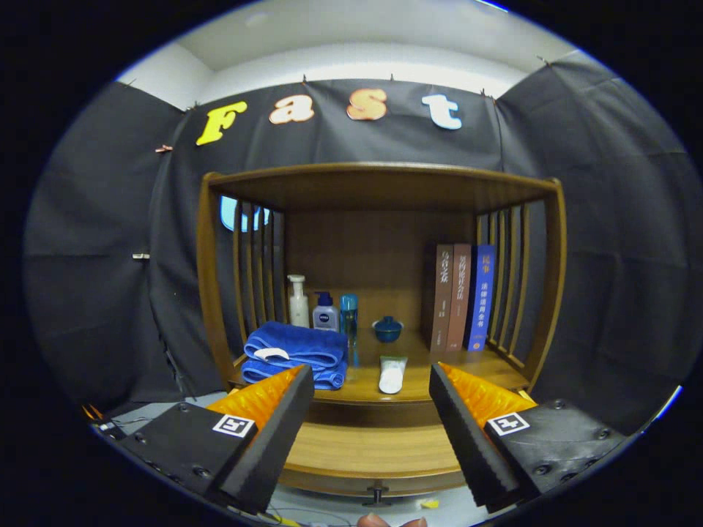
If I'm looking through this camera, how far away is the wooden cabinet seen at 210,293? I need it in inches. 12.7
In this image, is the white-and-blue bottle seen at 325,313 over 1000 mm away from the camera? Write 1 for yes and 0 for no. 0
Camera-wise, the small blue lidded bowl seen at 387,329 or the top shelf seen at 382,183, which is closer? top shelf
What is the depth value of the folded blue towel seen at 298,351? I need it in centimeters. 37.8
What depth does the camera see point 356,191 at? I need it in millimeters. 401
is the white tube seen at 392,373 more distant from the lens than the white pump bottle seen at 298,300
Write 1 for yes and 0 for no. 0
